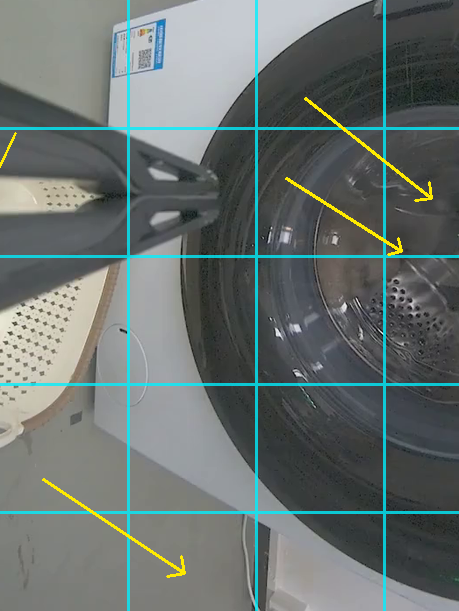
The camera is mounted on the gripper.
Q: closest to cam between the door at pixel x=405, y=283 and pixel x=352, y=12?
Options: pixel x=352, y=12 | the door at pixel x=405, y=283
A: pixel x=352, y=12
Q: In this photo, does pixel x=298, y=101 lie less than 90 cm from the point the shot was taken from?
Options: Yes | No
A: Yes
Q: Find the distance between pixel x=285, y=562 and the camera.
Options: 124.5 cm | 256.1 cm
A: 124.5 cm
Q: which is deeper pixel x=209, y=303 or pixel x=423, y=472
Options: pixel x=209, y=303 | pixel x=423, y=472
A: pixel x=209, y=303
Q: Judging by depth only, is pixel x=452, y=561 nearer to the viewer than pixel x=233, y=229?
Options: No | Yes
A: Yes
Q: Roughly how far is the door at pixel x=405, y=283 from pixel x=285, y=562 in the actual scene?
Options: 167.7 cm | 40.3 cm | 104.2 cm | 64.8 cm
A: 104.2 cm
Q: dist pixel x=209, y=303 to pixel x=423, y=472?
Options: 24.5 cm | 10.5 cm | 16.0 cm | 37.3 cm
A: 24.5 cm
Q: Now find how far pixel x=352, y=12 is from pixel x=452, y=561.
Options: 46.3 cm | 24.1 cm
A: 46.3 cm
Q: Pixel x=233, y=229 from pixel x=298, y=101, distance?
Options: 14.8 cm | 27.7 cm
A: 14.8 cm
